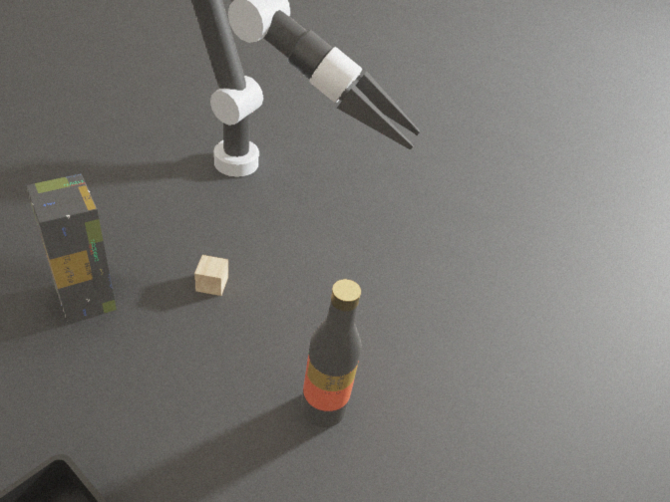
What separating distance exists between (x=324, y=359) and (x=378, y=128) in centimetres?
35.7

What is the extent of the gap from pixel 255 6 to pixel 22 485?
2.131ft

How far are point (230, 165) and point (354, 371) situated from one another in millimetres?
524

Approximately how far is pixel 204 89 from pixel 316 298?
619 millimetres

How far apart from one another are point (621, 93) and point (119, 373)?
135.9 cm

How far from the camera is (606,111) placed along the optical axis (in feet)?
4.86

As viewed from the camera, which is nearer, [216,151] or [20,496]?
[20,496]

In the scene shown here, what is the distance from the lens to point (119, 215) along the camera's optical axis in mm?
1029

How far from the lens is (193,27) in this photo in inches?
60.15

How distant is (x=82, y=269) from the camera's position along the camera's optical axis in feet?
2.66

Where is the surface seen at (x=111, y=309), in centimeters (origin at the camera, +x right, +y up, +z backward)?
(-31.6, -8.2, -88.5)

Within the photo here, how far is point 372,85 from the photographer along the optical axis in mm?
934

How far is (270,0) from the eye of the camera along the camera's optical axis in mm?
874

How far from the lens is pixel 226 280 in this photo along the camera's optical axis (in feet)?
3.14

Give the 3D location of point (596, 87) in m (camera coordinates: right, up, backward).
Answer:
(0.657, 0.412, -1.561)

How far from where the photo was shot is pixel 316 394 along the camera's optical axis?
753mm

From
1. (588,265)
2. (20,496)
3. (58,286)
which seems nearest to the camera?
(20,496)

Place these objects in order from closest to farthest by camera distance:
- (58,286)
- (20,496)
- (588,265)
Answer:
(20,496) → (58,286) → (588,265)

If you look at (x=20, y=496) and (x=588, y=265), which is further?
(x=588, y=265)

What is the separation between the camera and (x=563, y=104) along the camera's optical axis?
1479 millimetres

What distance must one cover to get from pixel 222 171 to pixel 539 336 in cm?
61.1

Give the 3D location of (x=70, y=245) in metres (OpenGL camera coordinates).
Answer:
(-0.327, 0.007, -0.775)

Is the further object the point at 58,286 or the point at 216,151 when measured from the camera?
the point at 216,151
